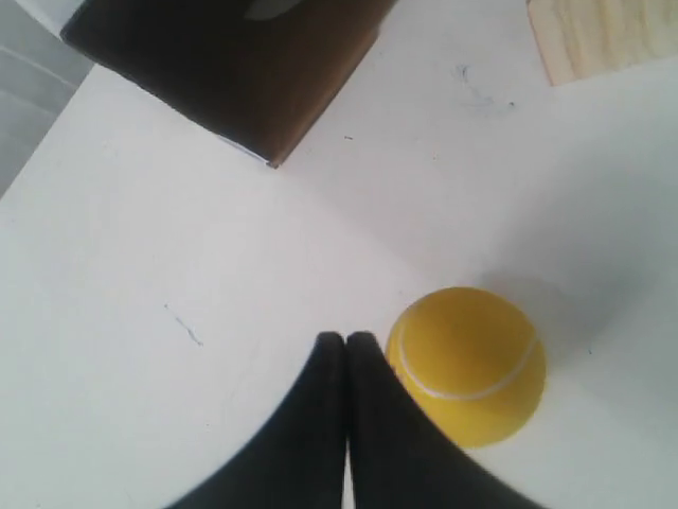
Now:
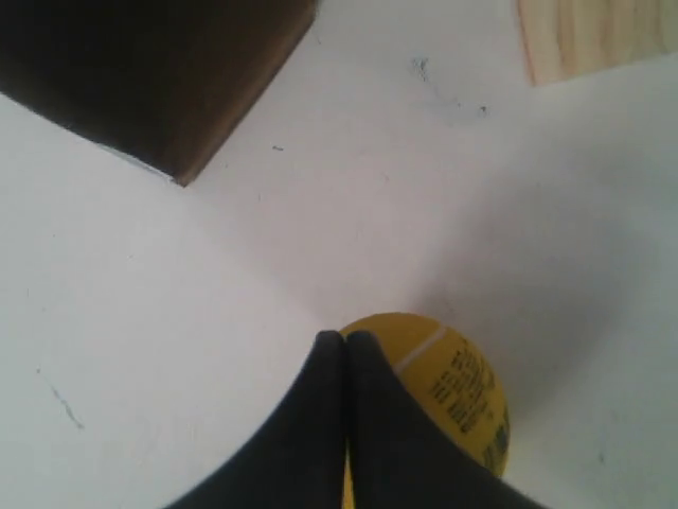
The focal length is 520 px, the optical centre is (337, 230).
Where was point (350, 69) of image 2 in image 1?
[406, 75]
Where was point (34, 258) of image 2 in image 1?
[159, 225]
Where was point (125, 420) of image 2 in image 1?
[233, 342]
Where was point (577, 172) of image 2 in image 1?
[583, 152]
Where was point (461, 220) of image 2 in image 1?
[491, 190]
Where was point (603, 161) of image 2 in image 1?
[603, 143]
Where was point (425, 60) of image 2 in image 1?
[466, 67]
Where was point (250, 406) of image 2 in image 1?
[327, 330]
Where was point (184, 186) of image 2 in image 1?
[276, 168]
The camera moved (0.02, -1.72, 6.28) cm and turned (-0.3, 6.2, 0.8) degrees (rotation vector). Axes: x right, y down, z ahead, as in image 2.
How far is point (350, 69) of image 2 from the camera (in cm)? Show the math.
In image 1: (406, 75)
Lens distortion: small
Without the rotation = (406, 75) rotated by (0.3, -6.2, -0.8) degrees = (347, 73)
Shift in y = 73 - 69 = 4 px, too small to triangulate
Depth ≈ 23.2 cm
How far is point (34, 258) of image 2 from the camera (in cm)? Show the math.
In image 1: (159, 225)
Lens distortion: small
Without the rotation = (159, 225) rotated by (0.3, -6.2, -0.8) degrees = (93, 225)
Shift in x = 93 - 34 = 59 px
Pixels from centre = 93 - 337 = -244 px
Depth = (focal length · move right - pixels from centre · move ahead) / shift = (520 · 0.02 - (-244) · 6.28) / 59 = (10.4 - (-1532.32)) / 59 = 1542.72 / 59 = 26.1 cm
